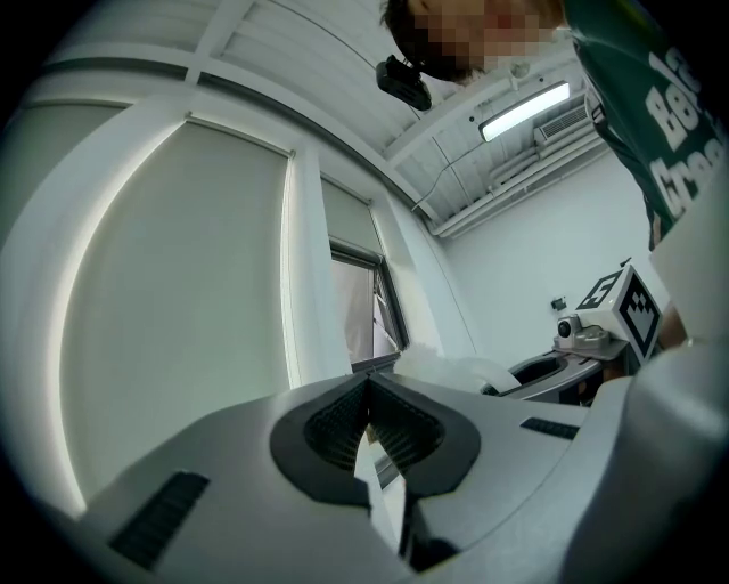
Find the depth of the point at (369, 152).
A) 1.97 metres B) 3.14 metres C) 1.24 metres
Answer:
C
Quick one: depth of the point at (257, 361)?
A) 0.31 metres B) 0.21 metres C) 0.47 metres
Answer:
C
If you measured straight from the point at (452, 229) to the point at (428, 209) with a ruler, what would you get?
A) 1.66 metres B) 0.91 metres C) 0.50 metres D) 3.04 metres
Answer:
C
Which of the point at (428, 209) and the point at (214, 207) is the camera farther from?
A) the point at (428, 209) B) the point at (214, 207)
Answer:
A
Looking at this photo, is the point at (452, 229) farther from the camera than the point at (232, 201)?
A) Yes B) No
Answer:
A
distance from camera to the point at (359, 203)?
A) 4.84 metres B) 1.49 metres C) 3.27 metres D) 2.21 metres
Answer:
B
